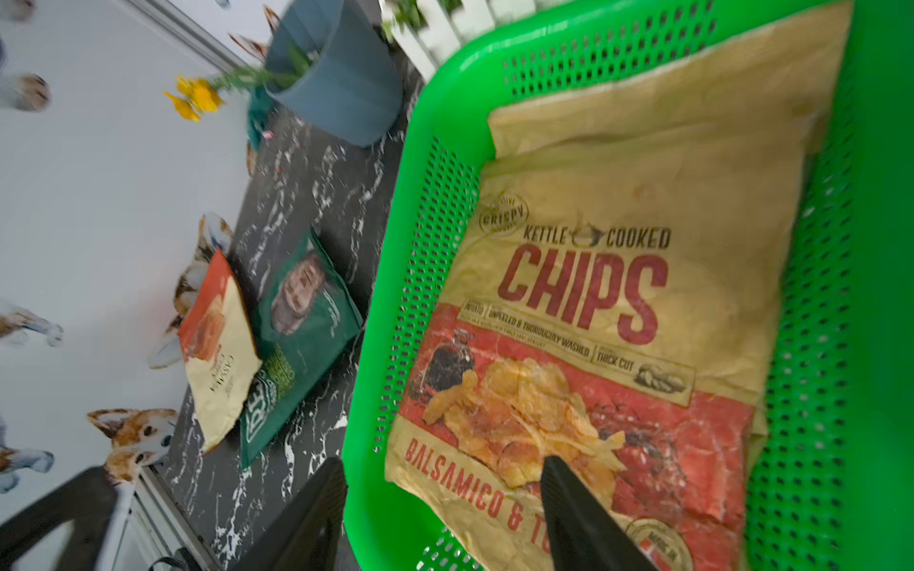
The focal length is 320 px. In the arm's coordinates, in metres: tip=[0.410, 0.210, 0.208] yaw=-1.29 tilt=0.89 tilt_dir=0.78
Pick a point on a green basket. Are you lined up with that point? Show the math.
Green basket: pixel (541, 56)
Where the gripper would land if lowered straight down: (547, 429)
Gap right in the picture ≈ 0.021 m
Gap up in the picture ≈ 0.247 m
Picture right, in the arm's axes = (cos(yaw), sin(yaw)) = (cos(-1.29), sin(-1.29)) = (0.277, -0.961)
Picture up, in the arm's axes = (-sin(yaw), cos(yaw)) = (0.961, 0.277)
Move = gap right × picture right + gap up × picture up = 0.021 × (0.277, -0.961) + 0.247 × (0.961, 0.277) = (0.243, 0.048) m
Target = tip + move = (0.410, 0.210) + (0.243, 0.048) = (0.653, 0.258) m
Distance to move = √(0.243² + 0.048²) = 0.248 m
Lined up (within 0.02 m)? 0.248 ≥ 0.02, so no
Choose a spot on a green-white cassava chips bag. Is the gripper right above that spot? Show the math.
Green-white cassava chips bag: pixel (306, 324)
Where the gripper would land if lowered straight down: (547, 429)
Gap right in the picture ≈ -0.308 m
Gap up in the picture ≈ 0.096 m
Picture right, in the arm's axes = (cos(yaw), sin(yaw)) = (cos(-1.29), sin(-1.29)) = (0.277, -0.961)
Picture up, in the arm's axes = (-sin(yaw), cos(yaw)) = (0.961, 0.277)
Move = gap right × picture right + gap up × picture up = -0.308 × (0.277, -0.961) + 0.096 × (0.961, 0.277) = (0.007, 0.323) m
Target = tip + move = (0.410, 0.210) + (0.007, 0.323) = (0.417, 0.533) m
Distance to move = √(0.007² + 0.323²) = 0.323 m
Lined up (within 0.02 m)? 0.323 ≥ 0.02, so no
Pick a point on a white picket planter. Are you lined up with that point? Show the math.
White picket planter: pixel (430, 44)
Where the gripper would land if lowered straight down: (547, 429)
Gap right in the picture ≈ -0.085 m
Gap up in the picture ≈ 0.334 m
Picture right, in the arm's axes = (cos(yaw), sin(yaw)) = (cos(-1.29), sin(-1.29)) = (0.277, -0.961)
Picture up, in the arm's axes = (-sin(yaw), cos(yaw)) = (0.961, 0.277)
Move = gap right × picture right + gap up × picture up = -0.085 × (0.277, -0.961) + 0.334 × (0.961, 0.277) = (0.297, 0.174) m
Target = tip + move = (0.410, 0.210) + (0.297, 0.174) = (0.707, 0.384) m
Distance to move = √(0.297² + 0.174²) = 0.344 m
Lined up (within 0.02 m)? 0.344 ≥ 0.02, so no
